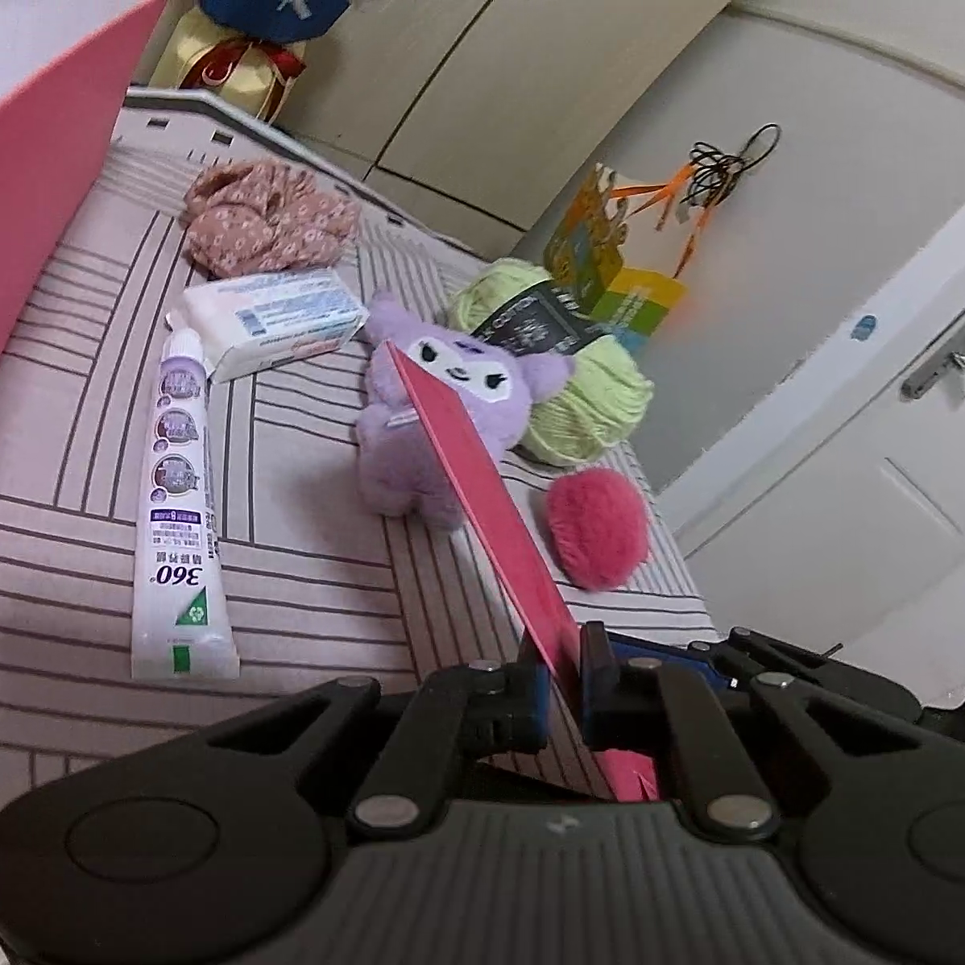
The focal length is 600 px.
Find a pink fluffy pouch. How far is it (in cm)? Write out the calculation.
Pixel: (597, 528)
Opposite edges: (586, 469), (612, 589)
Span in the image = √((612 − 586)² + (589 − 469)²) = 123 px
Actual span ≈ 5.9 cm
Depth = focal length × actual span ÷ span in the image = 600 × 5.9 ÷ 123 = 28.8 cm
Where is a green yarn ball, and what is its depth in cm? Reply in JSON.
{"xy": [593, 387], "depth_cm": 30.1}
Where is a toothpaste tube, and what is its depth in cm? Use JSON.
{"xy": [178, 499], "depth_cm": 16.2}
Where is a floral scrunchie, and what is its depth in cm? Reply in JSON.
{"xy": [271, 213], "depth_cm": 25.8}
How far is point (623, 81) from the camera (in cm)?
90.5
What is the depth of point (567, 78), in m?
0.872
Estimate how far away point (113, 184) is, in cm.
22.8
